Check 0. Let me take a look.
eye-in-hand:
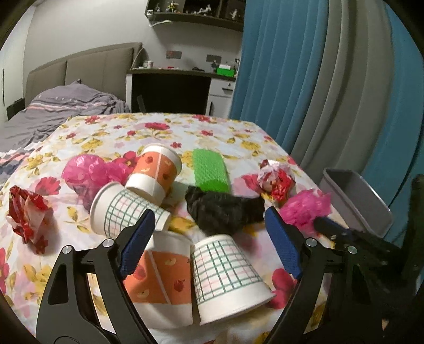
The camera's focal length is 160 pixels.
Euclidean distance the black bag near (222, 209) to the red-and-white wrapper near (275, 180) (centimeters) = 13.5
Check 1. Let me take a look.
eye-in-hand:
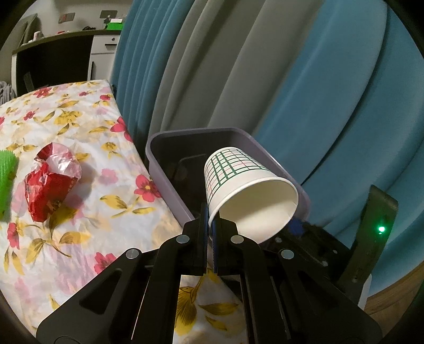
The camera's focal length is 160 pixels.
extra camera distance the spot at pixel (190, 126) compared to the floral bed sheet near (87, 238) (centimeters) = 29.5
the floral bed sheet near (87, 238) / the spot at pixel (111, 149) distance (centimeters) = 14.2
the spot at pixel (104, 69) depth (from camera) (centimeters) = 84.1
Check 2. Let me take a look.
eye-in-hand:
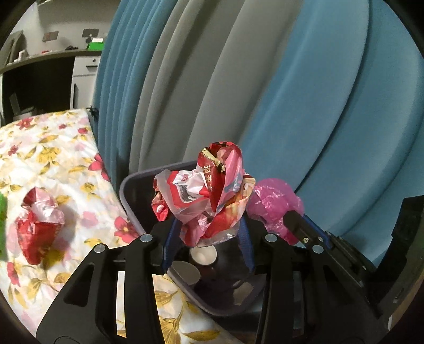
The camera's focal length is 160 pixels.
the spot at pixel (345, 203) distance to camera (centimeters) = 18.2
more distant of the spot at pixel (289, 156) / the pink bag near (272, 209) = spot at pixel (289, 156)
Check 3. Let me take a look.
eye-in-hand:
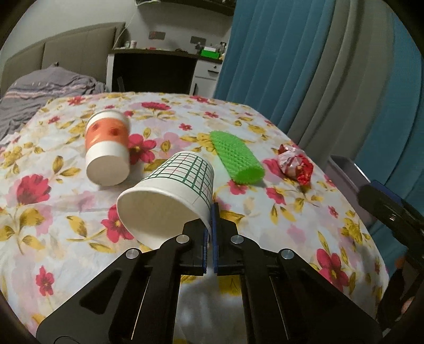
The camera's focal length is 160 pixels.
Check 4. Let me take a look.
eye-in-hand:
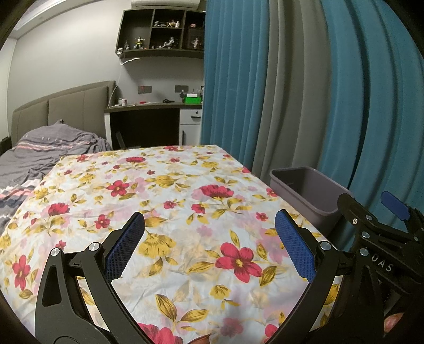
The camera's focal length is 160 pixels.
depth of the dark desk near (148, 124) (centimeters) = 157.4
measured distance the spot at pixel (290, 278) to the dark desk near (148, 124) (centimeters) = 171.0
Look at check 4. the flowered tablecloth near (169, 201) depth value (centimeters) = 36.4
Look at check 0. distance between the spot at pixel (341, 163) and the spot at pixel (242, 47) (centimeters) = 116.9
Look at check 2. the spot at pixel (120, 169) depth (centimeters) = 56.8
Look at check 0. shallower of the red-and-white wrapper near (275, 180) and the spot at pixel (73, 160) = spot at pixel (73, 160)
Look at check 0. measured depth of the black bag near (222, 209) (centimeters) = 16.4
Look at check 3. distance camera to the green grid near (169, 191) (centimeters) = 8.9
